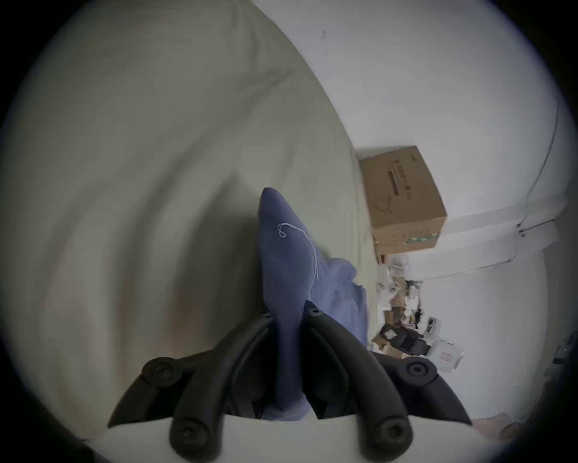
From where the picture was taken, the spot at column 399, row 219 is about eighty-seven centimetres away.
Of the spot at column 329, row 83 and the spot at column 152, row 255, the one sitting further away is the spot at column 329, row 83.
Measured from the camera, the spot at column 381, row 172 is one hundred six centimetres away.
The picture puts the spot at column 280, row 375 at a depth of seven centimetres.
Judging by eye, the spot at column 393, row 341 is twenty-eight centimetres from the camera.
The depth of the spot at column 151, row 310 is seven centimetres.
